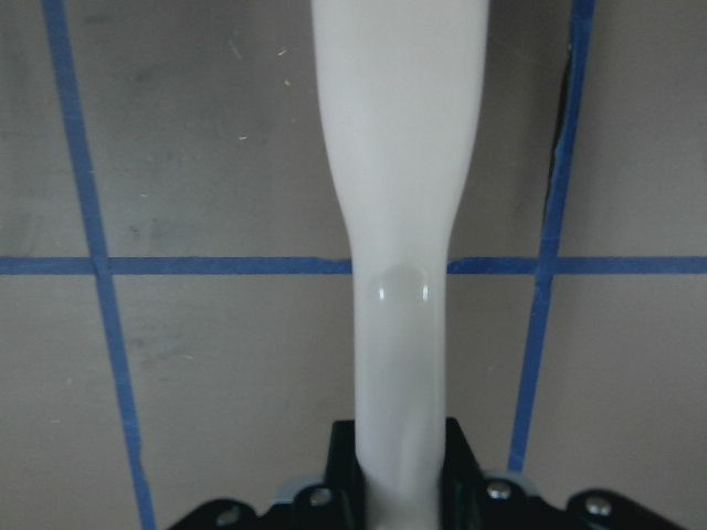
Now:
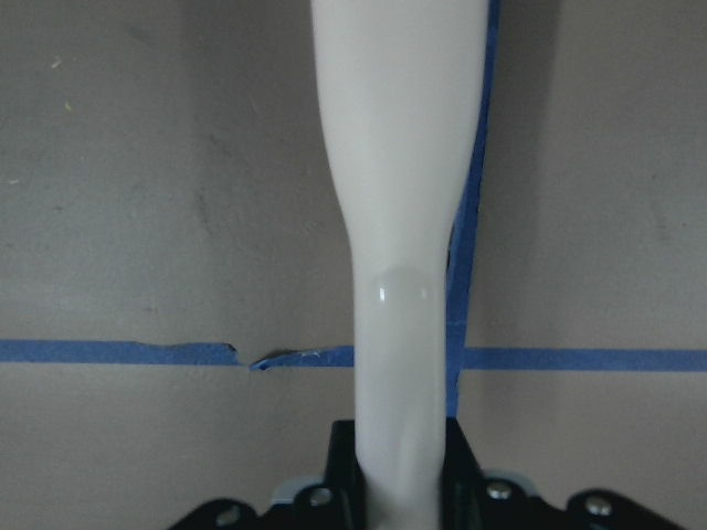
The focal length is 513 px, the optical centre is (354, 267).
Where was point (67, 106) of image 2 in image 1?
[284, 84]
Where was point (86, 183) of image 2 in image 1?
[291, 140]
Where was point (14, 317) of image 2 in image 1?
[228, 241]
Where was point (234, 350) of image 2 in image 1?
hidden
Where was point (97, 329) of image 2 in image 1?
[288, 249]
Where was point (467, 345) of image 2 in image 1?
[560, 255]
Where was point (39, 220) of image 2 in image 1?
[255, 167]
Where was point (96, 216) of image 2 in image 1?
[296, 164]
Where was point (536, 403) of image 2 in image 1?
[609, 301]
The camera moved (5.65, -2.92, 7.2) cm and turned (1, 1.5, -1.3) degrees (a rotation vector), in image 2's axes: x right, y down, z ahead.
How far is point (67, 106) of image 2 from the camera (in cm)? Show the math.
Same point in image 1: (284, 84)
Lens distortion: small
Without the rotation = (284, 84) rotated by (-1, -1.5, 1.3) degrees = (275, 92)
Shift in x = 275 − 67 = 208 px
Pixels from centre = 275 − 354 = -79 px
Depth = (focal length × move right − pixels from centre × move ahead) / shift = (513 × 5.65 − (-79) × 7.2) / 208 = (2898.45 − (-568.8)) / 208 = 3467.25 / 208 = 16.7 cm
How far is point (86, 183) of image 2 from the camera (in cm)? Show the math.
Same point in image 1: (291, 140)
Lens distortion: small
Without the rotation = (291, 140) rotated by (-1, -1.5, 1.3) degrees = (280, 147)
Shift in x = 280 − 86 = 194 px
Pixels from centre = 280 − 354 = -74 px
Depth = (focal length × move right − pixels from centre × move ahead) / shift = (513 × 5.65 − (-74) × 7.2) / 194 = (2898.45 − (-532.8)) / 194 = 3431.25 / 194 = 17.7 cm
